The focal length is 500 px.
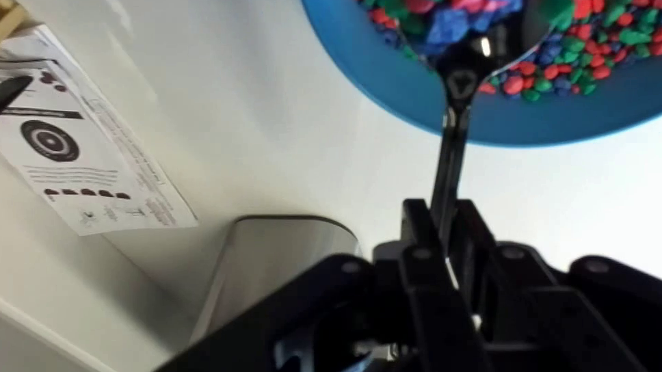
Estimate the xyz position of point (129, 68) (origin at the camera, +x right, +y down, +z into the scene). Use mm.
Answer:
(-130, -76, 327)

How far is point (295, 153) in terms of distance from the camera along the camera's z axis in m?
0.359

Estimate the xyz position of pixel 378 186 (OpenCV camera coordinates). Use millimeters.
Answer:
(35, 0, 369)

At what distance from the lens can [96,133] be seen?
373 mm

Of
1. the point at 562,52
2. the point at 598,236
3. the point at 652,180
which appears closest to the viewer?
the point at 562,52

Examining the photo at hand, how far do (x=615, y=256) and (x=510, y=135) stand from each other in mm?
210

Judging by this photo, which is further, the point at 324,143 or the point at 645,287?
the point at 324,143

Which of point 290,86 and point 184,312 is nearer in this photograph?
point 290,86

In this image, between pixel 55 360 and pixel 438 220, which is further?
pixel 55 360

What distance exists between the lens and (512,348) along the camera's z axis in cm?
9.6

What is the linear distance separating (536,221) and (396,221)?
10.4 cm

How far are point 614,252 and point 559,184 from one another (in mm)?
90

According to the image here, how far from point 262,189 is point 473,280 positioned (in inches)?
10.95

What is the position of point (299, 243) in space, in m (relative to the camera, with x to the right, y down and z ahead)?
(-0.025, 0.047, 0.407)

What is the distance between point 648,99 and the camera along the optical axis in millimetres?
204

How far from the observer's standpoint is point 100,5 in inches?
11.54

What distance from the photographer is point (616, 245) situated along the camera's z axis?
1.198 ft

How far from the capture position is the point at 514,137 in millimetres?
229

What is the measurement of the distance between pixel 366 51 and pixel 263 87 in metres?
0.113

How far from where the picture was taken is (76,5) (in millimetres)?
298

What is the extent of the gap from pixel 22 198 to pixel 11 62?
0.156 metres

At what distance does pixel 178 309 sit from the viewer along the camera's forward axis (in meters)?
0.610

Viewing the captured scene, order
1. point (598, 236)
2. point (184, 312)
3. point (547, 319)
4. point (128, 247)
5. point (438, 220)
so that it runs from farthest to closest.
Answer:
point (184, 312) → point (128, 247) → point (598, 236) → point (438, 220) → point (547, 319)
